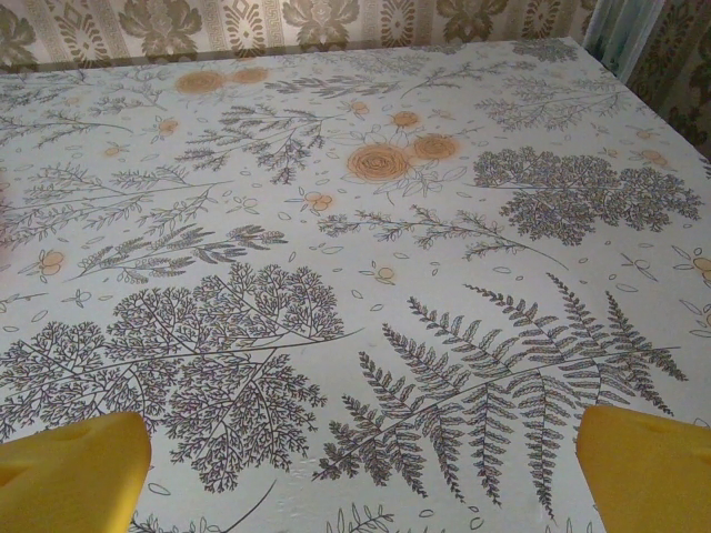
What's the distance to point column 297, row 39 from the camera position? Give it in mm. 405 millimeters
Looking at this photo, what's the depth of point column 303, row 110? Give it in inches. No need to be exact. 13 inches
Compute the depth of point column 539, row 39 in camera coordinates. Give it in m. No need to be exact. 0.41 meters
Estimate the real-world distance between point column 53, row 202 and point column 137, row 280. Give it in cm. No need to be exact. 9 centimeters
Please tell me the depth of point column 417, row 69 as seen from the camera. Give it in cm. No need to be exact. 37 centimeters
